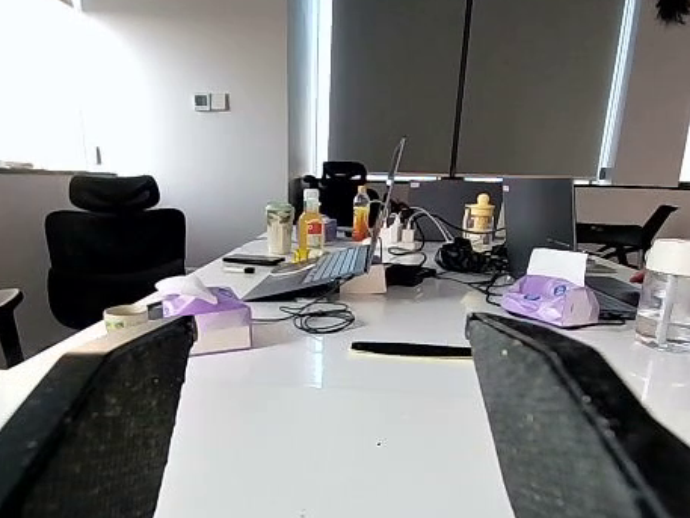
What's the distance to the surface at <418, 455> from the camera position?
Its depth is about 37.0 centimetres.
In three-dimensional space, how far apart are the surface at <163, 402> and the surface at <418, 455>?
33.3 centimetres or so.
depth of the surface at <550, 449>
Its depth is about 6.7 centimetres.
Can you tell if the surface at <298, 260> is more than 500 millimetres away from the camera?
Yes
